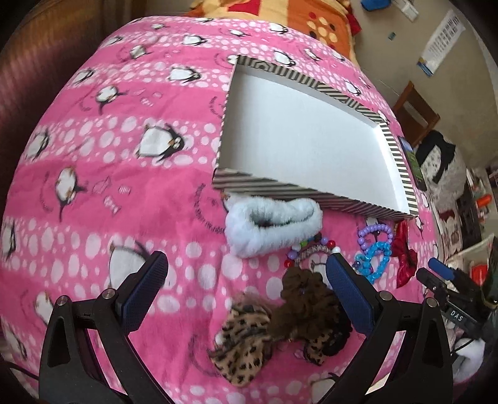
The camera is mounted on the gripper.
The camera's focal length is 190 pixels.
(1) Measuring distance in pixels from the image's bottom edge, which of the red bow hair clip or the leopard-print scrunchie at (249, 338) is closer?
A: the leopard-print scrunchie B: the red bow hair clip
Solution: A
(2) A vertical line starts at the photo's centre and slides sideways. To reach a side edge without ever crossing the red bow hair clip, which way should it slide, right or left?
A: right B: left
Solution: B
(3) Which way should the red bow hair clip slide to get closer to the centre of the photo, left or right?
A: right B: left
Solution: B
(4) Would the pale blue fluffy scrunchie at (274, 230) need a longer hook than the red bow hair clip to pull it in to the camera?
A: no B: yes
Solution: A
(5) Is it true that the red bow hair clip is closer to the camera than the pale blue fluffy scrunchie at (274, 230)?
A: no B: yes
Solution: A
